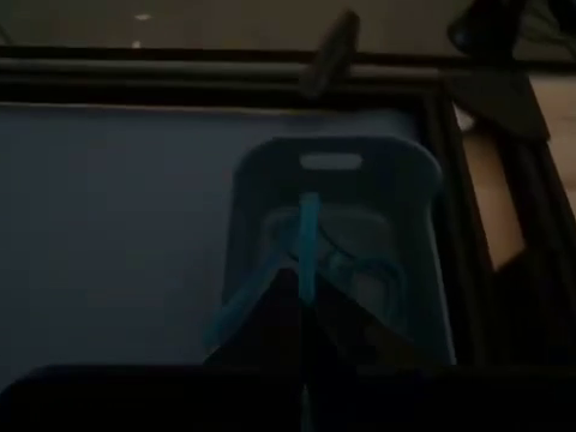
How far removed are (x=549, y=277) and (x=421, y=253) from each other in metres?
0.076

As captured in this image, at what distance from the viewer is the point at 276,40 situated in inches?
60.87

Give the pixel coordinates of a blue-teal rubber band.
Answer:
[309,232]

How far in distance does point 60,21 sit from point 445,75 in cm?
180.3

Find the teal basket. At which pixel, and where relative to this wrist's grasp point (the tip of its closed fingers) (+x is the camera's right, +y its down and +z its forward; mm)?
(411, 180), offset (62, -38, 104)

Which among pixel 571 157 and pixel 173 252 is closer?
pixel 173 252

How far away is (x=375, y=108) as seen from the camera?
0.973 feet

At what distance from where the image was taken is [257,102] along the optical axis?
0.295 meters

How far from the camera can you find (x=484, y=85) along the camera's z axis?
0.929 ft

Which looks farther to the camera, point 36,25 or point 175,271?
point 36,25

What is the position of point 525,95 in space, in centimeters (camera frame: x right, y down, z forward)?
(16.4, -8.4, 28.0)

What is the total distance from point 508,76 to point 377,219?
5.99 inches

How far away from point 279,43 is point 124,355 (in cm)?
152.5

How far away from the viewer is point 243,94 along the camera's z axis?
0.292 m

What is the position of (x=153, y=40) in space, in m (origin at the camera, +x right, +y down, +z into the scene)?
(-0.539, -0.700, 1.523)

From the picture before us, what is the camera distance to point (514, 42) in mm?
1597

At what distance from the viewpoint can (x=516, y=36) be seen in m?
1.611

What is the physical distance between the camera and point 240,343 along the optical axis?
0.064 meters

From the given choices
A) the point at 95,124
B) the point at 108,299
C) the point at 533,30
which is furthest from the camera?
the point at 533,30
